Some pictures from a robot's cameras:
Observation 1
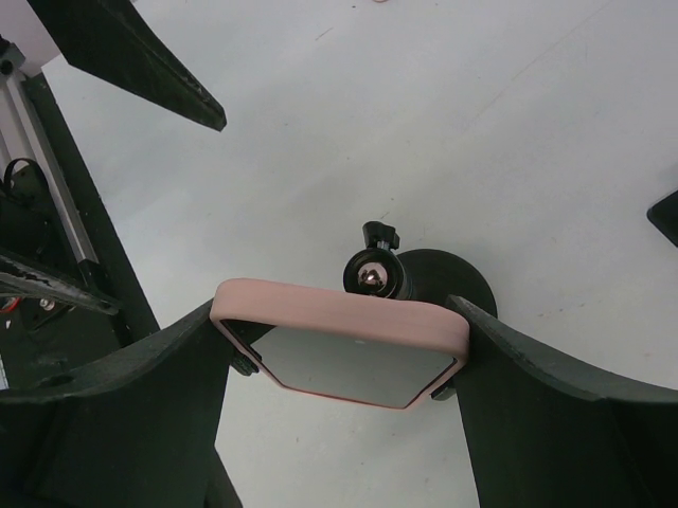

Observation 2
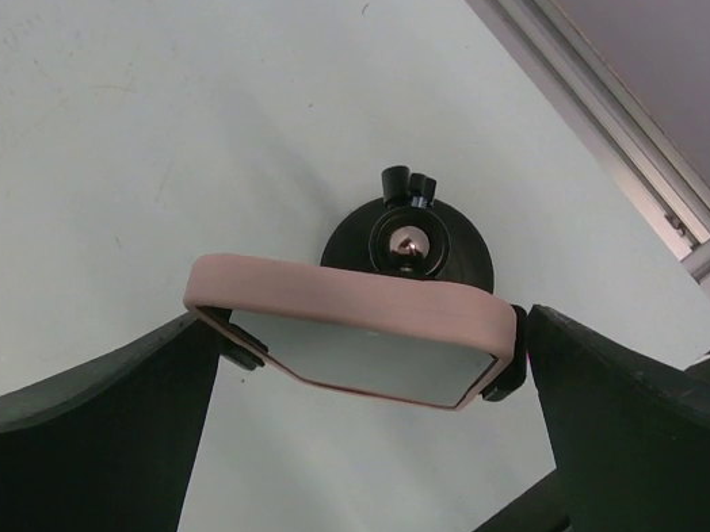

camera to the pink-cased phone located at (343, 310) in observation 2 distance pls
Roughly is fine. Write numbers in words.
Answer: One hundred thirteen millimetres.
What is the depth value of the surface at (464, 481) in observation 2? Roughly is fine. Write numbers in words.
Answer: Three hundred thirty-four millimetres.
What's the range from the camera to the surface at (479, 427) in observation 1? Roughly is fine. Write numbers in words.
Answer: One hundred ten millimetres.
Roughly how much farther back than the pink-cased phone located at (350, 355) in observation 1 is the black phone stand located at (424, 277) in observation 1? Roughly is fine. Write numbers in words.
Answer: Two hundred eighteen millimetres.
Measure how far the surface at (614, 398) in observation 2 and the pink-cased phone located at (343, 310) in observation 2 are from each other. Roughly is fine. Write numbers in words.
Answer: Fifty-five millimetres.
